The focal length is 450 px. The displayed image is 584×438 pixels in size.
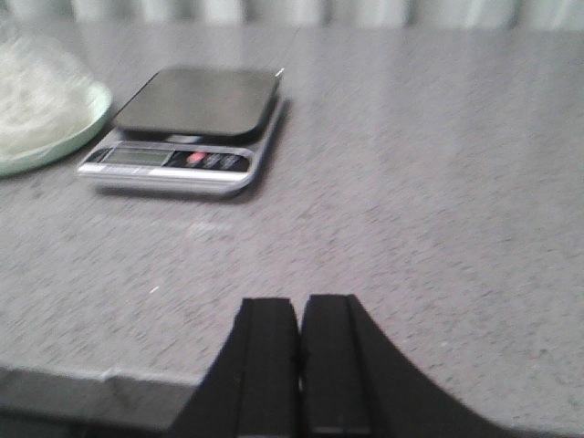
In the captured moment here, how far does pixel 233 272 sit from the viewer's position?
0.300 meters

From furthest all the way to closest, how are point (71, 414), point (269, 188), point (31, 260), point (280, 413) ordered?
point (269, 188) > point (31, 260) > point (71, 414) > point (280, 413)

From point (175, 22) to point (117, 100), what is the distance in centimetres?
31.4

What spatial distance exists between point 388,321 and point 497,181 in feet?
0.601

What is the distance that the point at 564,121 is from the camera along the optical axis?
456 millimetres

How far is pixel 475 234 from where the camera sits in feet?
1.064

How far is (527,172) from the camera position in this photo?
0.384 metres

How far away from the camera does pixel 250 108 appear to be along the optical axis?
417 millimetres

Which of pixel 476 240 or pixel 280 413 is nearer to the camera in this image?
pixel 280 413

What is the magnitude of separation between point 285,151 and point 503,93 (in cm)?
27.2

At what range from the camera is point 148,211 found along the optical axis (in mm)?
356

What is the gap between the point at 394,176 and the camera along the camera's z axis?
38.6 cm

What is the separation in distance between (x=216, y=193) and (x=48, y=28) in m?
0.601

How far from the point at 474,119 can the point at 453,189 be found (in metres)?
0.136

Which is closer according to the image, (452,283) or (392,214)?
(452,283)

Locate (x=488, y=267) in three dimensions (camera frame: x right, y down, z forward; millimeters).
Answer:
(131, 39, 297)

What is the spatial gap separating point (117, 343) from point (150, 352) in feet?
0.071

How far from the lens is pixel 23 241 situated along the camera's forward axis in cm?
33.2

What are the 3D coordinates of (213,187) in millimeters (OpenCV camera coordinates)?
(-59, -16, 350)

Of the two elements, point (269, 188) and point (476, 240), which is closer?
point (476, 240)

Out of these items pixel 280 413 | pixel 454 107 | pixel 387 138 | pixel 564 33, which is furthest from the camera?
pixel 564 33

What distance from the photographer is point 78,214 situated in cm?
35.5

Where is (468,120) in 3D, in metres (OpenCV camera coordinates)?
(0.184, -0.090, 0.463)
